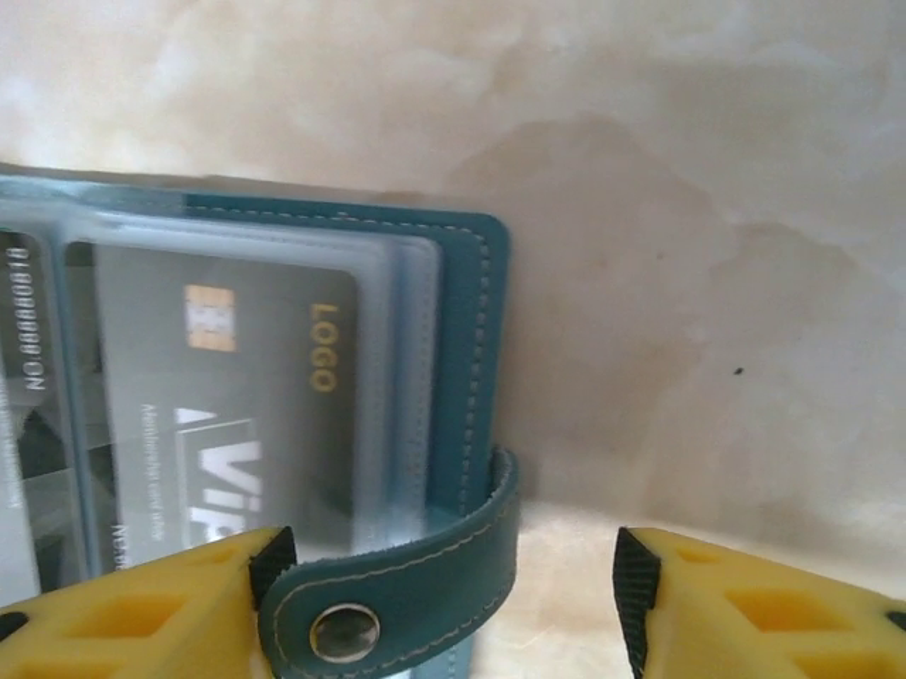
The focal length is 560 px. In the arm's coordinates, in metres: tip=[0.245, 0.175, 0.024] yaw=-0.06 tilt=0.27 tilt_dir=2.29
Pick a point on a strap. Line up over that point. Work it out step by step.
Strap: pixel (416, 597)
Spot straight below the gripper: (457, 555)
Error right in the image ≈ -0.003 m
Error up in the image ≈ 0.002 m
Image right, in the arm's axes = (cos(yaw), sin(yaw)) = (cos(-0.06), sin(-0.06)) = (0.998, -0.060)
Image up, in the arm's axes = (-sin(yaw), cos(yaw)) = (0.060, 0.998)
Move = error right × image right + error up × image up = -0.003 × (0.998, -0.060) + 0.002 × (0.060, 0.998) = (-0.003, 0.002) m
New position = tip + move = (0.245, 0.175) + (-0.003, 0.002) = (0.242, 0.177) m
Length of the move = √((-0.003)² + 0.002²) = 0.004 m
Lined up before moving (within 0.02 m)? 0.004 < 0.02, so yes
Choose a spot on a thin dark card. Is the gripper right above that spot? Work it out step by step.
Thin dark card: pixel (228, 354)
Spot straight below the gripper: (457, 555)
Error right in the image ≈ -0.040 m
Error up in the image ≈ 0.033 m
Image right, in the arm's axes = (cos(yaw), sin(yaw)) = (cos(-0.06), sin(-0.06)) = (0.998, -0.060)
Image up, in the arm's axes = (-sin(yaw), cos(yaw)) = (0.060, 0.998)
Move = error right × image right + error up × image up = -0.040 × (0.998, -0.060) + 0.033 × (0.060, 0.998) = (-0.038, 0.035) m
New position = tip + move = (0.245, 0.175) + (-0.038, 0.035) = (0.207, 0.210) m
Length of the move = √((-0.038)² + 0.035²) = 0.052 m
Lined up (within 0.02 m)? 0.052 ≥ 0.02, so no
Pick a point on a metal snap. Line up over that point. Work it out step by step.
Metal snap: pixel (344, 633)
Spot straight below the gripper: (457, 555)
Error right in the image ≈ -0.011 m
Error up in the image ≈ 0.000 m
Image right, in the arm's axes = (cos(yaw), sin(yaw)) = (cos(-0.06), sin(-0.06)) = (0.998, -0.060)
Image up, in the arm's axes = (-sin(yaw), cos(yaw)) = (0.060, 0.998)
Move = error right × image right + error up × image up = -0.011 × (0.998, -0.060) + 0.000 × (0.060, 0.998) = (-0.011, 0.001) m
New position = tip + move = (0.245, 0.175) + (-0.011, 0.001) = (0.234, 0.176) m
Length of the move = √((-0.011)² + 0.001²) = 0.011 m
Lined up before moving (within 0.02 m)? 0.011 < 0.02, so yes
